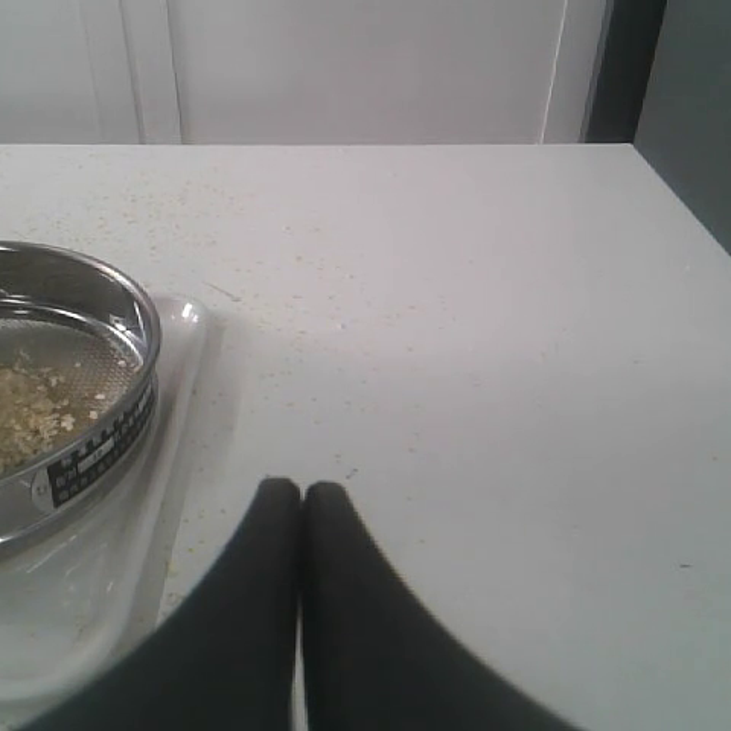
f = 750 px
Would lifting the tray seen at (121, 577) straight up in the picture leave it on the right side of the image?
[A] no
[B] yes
A

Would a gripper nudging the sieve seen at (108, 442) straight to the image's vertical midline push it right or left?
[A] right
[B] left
A

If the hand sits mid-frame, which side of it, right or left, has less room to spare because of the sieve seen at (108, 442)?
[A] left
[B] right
A

